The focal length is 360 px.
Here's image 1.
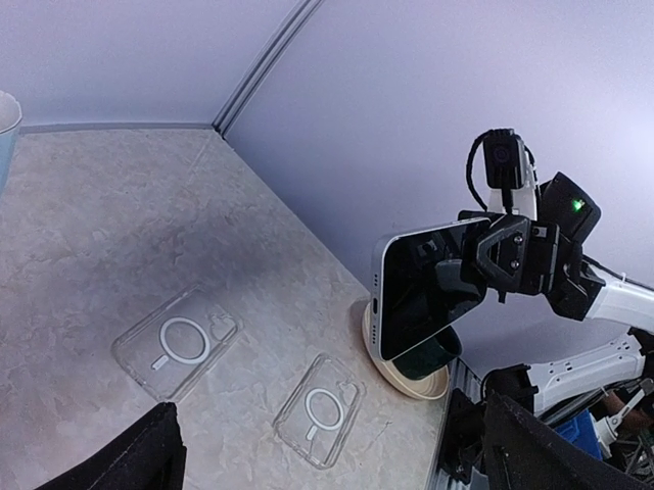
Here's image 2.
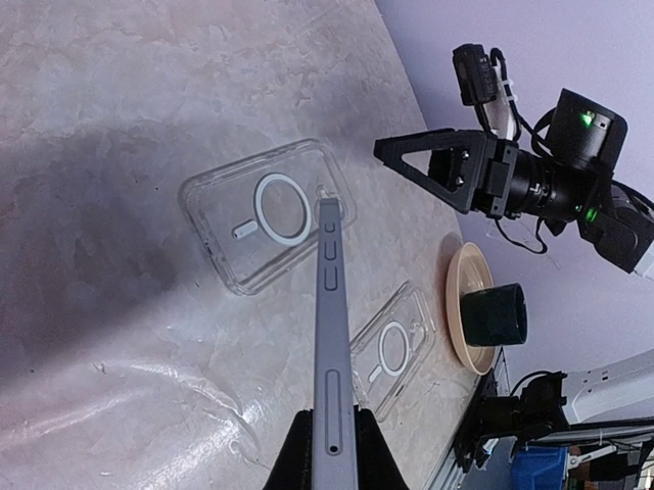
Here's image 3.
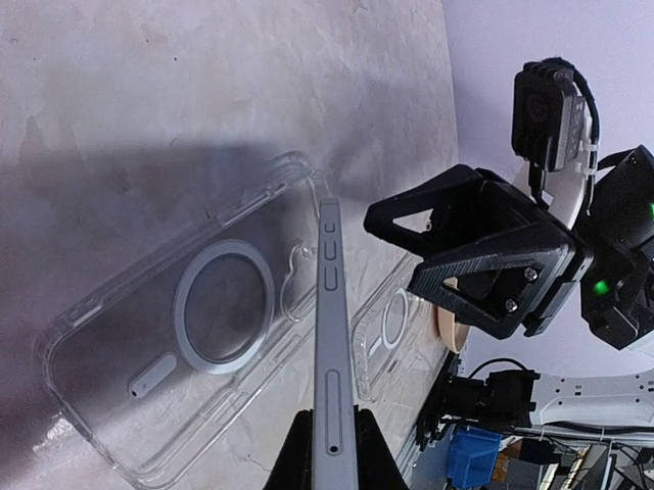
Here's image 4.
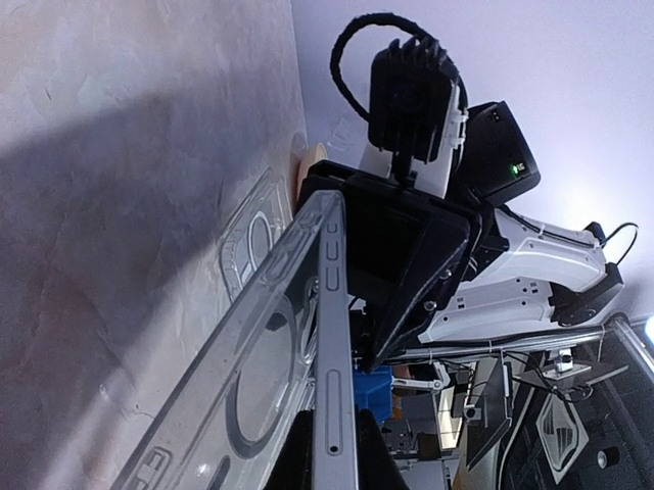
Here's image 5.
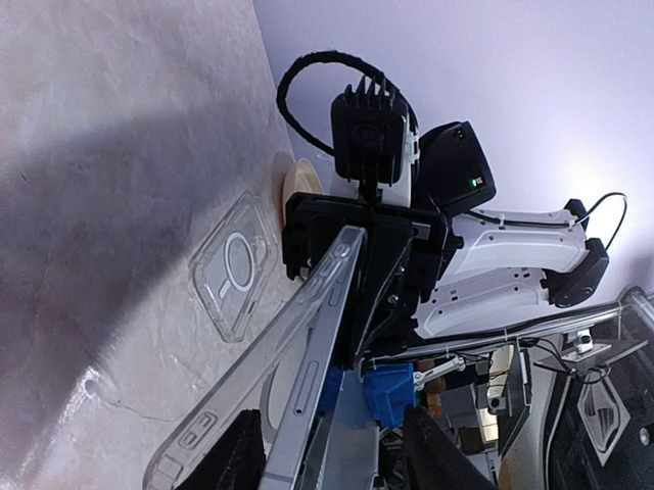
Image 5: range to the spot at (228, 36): 0.368 m
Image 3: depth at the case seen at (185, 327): 0.124 m
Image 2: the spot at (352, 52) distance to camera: 0.416 m
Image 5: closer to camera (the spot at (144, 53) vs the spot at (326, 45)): the spot at (144, 53)
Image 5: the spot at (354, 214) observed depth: 0.210 m
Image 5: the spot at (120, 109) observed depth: 0.187 m
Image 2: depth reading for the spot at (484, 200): 0.264 m
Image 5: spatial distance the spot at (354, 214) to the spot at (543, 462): 6.008 m
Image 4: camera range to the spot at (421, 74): 0.129 m
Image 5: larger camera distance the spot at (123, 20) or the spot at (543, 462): the spot at (543, 462)
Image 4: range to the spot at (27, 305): 0.076 m
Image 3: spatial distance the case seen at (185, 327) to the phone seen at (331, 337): 0.071 m
